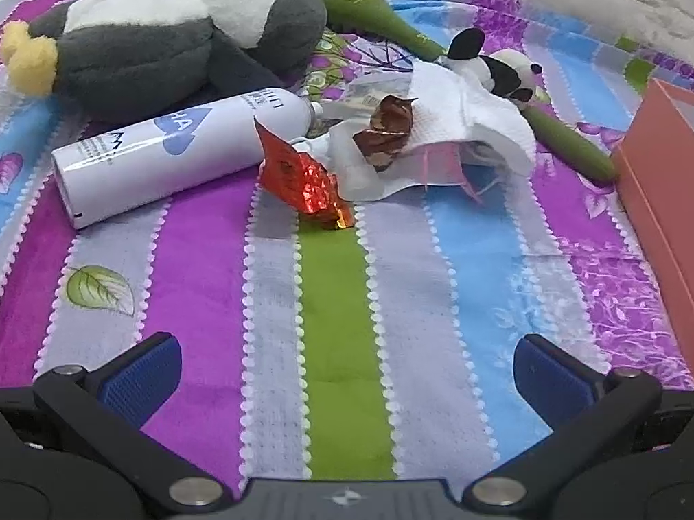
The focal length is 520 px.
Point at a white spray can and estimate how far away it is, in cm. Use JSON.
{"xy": [119, 171], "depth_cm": 32.5}
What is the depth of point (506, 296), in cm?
35.4
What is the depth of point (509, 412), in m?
0.284
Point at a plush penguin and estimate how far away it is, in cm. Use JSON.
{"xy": [130, 53], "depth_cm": 35.3}
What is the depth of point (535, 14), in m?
0.680
